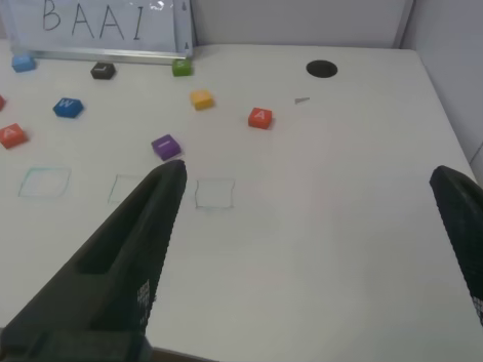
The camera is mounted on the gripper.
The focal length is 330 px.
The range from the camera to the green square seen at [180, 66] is 58.8 cm.
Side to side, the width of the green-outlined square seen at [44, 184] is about 6.1 cm.
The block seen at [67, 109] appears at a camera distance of 51.4 cm.
